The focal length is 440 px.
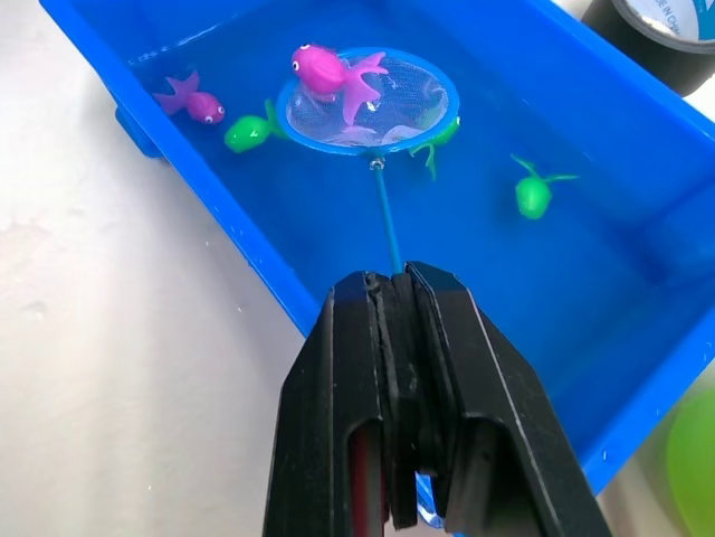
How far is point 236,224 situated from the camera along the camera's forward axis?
0.512 ft

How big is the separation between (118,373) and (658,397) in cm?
22.4

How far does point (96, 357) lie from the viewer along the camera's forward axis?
0.711ft

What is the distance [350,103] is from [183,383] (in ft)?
0.502

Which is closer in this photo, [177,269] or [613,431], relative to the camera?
[613,431]

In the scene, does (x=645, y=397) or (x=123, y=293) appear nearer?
(x=645, y=397)

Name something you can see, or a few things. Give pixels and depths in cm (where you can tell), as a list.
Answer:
- pink fish (326, 73): 19.0 cm
- net (368, 100)

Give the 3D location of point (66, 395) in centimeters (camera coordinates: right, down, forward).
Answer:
(-14.0, 6.3, 20.9)

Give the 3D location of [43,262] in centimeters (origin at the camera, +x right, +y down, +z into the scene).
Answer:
(-17.1, -0.1, 23.5)

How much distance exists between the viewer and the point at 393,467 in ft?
0.205

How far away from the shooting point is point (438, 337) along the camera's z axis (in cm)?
6.5

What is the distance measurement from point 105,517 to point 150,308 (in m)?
0.096

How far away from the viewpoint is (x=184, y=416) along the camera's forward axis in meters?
0.208

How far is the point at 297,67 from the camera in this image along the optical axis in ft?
0.667

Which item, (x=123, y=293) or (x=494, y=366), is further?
(x=123, y=293)

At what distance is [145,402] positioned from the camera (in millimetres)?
210

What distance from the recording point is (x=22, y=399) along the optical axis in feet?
0.679

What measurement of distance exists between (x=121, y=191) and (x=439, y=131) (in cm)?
18.7
